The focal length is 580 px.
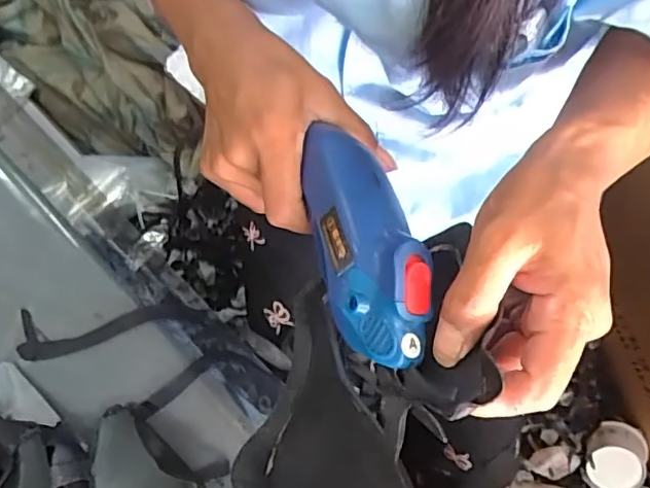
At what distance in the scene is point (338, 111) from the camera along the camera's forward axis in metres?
0.312

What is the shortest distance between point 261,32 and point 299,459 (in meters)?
0.221

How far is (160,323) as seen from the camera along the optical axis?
15.76 inches

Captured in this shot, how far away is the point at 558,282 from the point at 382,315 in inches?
2.83

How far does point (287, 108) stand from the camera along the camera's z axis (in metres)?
0.292

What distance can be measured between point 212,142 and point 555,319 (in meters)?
0.196

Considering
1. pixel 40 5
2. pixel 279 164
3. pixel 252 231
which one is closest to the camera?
pixel 279 164

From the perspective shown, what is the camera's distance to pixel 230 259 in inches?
42.89

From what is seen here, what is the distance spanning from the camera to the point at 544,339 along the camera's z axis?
0.721 feet

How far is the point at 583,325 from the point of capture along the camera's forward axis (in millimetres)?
216

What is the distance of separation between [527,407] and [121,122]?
3.956 ft

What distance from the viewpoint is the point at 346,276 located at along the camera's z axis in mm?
252

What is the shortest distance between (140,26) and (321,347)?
0.987 metres

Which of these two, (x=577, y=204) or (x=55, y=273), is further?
(x=55, y=273)

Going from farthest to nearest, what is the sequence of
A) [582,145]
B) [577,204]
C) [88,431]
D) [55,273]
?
[55,273]
[88,431]
[582,145]
[577,204]

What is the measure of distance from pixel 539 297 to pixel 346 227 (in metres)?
0.087

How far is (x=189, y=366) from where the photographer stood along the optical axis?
15.31 inches

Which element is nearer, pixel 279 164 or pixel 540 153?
pixel 540 153

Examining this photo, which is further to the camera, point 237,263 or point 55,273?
point 237,263

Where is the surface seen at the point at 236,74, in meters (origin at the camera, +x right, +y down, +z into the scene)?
(-0.045, -0.086, 0.299)

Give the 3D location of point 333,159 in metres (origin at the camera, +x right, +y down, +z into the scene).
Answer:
(0.004, -0.042, 0.285)

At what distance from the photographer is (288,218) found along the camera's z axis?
0.949ft

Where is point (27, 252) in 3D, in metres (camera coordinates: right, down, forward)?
(-0.211, 0.006, 0.429)
